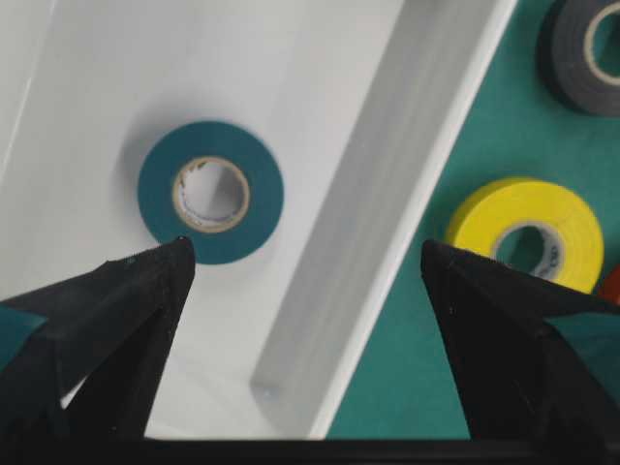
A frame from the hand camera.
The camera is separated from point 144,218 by 29.9 centimetres.
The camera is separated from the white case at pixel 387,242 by 29.2 centimetres.
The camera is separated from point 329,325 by 32.0 centimetres.
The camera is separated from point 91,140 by 30.5 centimetres.
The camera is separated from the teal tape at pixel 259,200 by 29.8 centimetres.
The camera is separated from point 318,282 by 32.6 centimetres.
